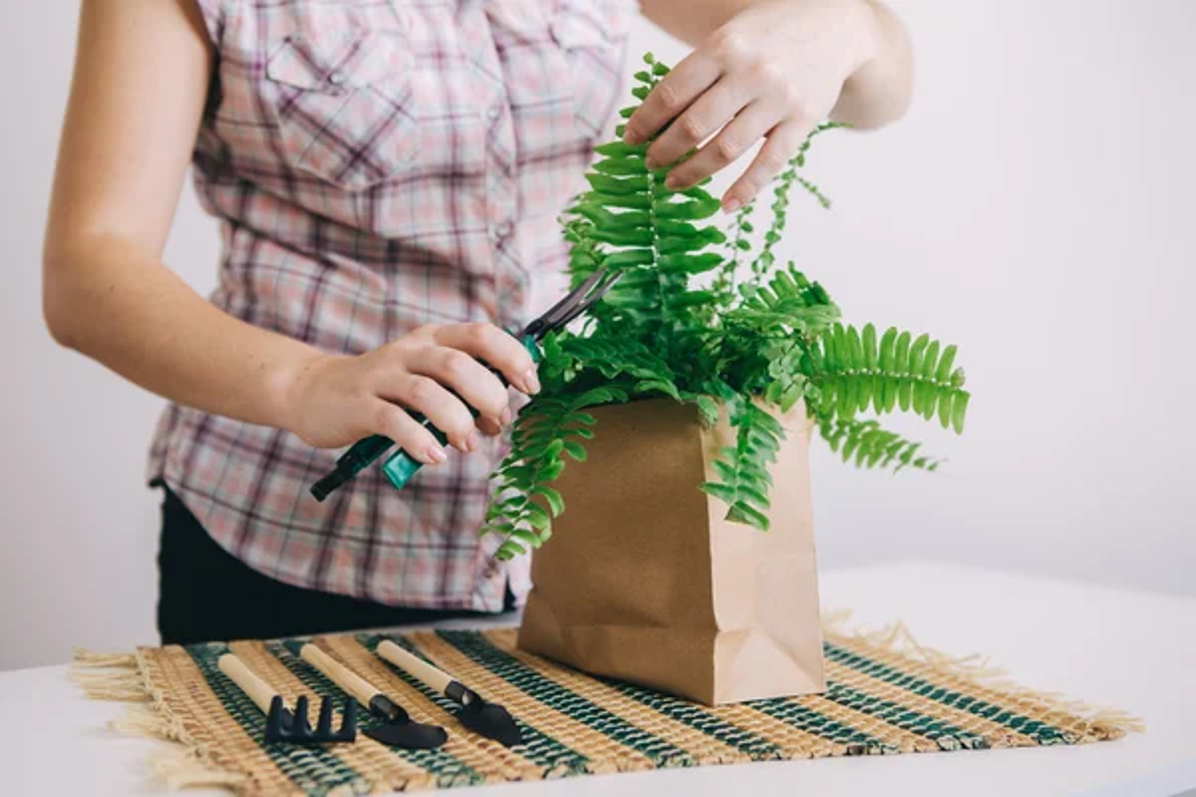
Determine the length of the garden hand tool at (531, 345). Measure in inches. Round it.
9 inches
